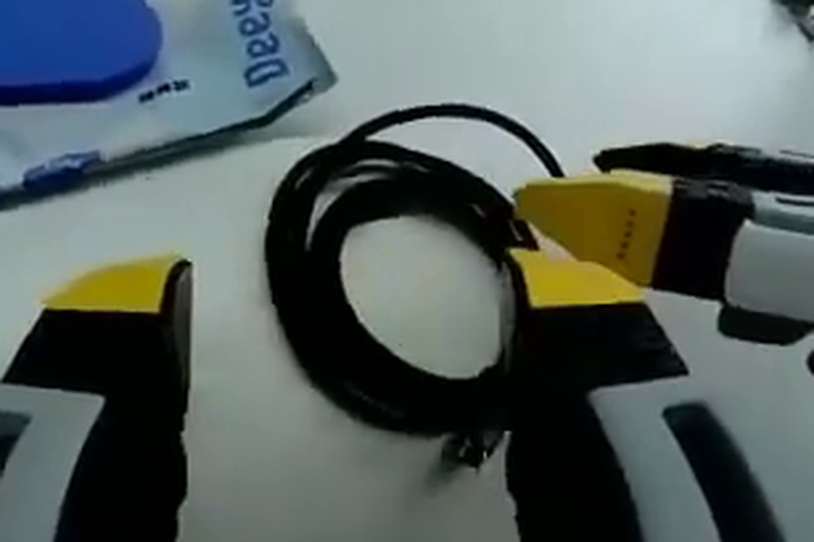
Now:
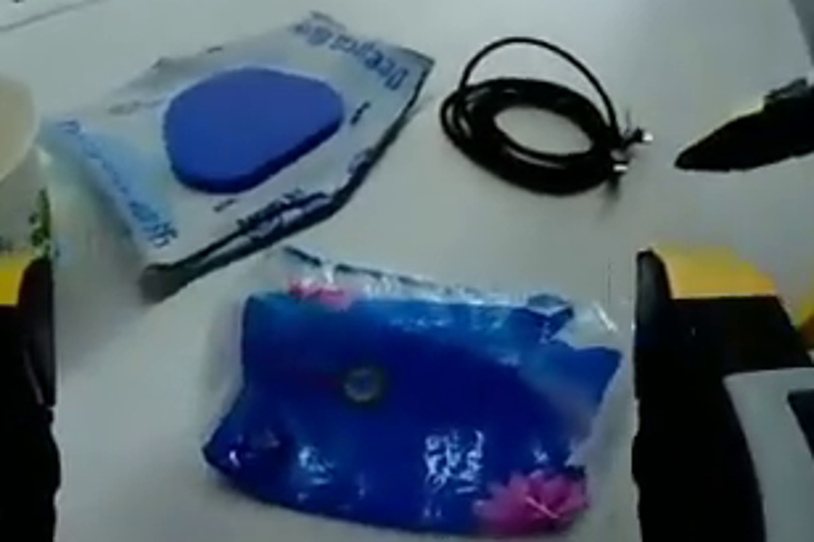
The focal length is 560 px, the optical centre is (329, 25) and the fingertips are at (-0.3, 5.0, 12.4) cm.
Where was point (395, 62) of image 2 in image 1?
[279, 45]
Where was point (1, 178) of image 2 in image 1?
out of view
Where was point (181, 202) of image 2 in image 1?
out of view
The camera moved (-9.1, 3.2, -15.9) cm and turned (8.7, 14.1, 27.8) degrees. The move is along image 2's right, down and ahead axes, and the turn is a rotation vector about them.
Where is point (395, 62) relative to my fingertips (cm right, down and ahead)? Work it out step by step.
Same point in image 1: (279, 45)
Lens distortion: small
Without the rotation = (279, 45) rotated by (-8.7, -14.1, -27.8) degrees = (175, 189)
Parallax in x = 175 - 395 = -220 px
Pixels from centre = 175 - 329 = -154 px
Depth = (focal length · move right - pixels from centre · move ahead) / parallax = (560 · (-9.1) - (-154) · (-15.9)) / (-220) = (-5096 - 2448.6) / (-220) = -7544.6 / (-220) = 34.3 cm
Right of the camera = (x - centre x) · depth / focal length = (395 - 329) · 34.3 / 560 = 4.0 cm
Down from the camera = (y - centre y) · depth / focal length = (62 - 25) · 34.3 / 560 = 2.3 cm
From the fingertips = (right, down, depth) - fingertips = (4.0, 2.3, 34.3) - (-0.3, 5.0, 12.4) = (4.3, -2.7, 21.9) cm
Would the fingertips close on that exact spot? no
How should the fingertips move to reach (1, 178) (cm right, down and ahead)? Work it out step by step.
Same point in image 1: out of view, so can't triangulate
Depth ≈ 14.3 cm
Right of the camera ≈ -9.9 cm
Down from the camera ≈ 4.6 cm
From the fingertips = (right, down, depth) - fingertips = (-9.9, 4.6, 14.3) - (-0.3, 5.0, 12.4) = (-9.6, -0.4, 1.9) cm
Would the fingertips close on that exact spot? no
